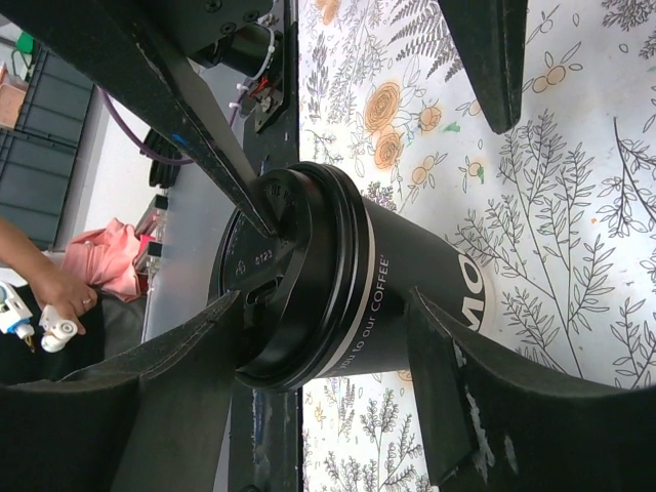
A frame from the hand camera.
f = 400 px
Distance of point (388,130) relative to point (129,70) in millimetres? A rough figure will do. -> About 220 millimeters.
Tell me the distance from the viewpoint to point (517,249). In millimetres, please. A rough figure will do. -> That's 196 millimeters.
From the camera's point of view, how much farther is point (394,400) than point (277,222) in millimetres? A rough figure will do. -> Roughly 90 millimeters.
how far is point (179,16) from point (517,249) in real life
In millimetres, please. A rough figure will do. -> Around 174 millimeters, point to point.
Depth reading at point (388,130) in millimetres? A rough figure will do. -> Its depth is about 295 millimeters.
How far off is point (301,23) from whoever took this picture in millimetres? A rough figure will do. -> I'd say 468 millimeters.
